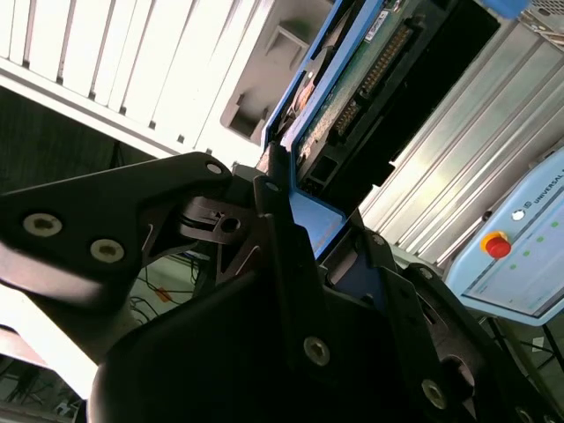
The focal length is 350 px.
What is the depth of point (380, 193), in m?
0.496
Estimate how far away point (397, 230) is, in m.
0.529
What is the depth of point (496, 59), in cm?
39.8
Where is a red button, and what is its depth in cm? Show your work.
Location: (498, 247)
Opposite edges: (490, 255), (505, 240)
Span in the image = √((505 − 490)² + (255 − 240)²) = 21 px
Real span ≈ 2.7 cm
Distance from the camera = focal length × real span ÷ span in the image = 350 × 2.7 ÷ 21 = 45.0 cm
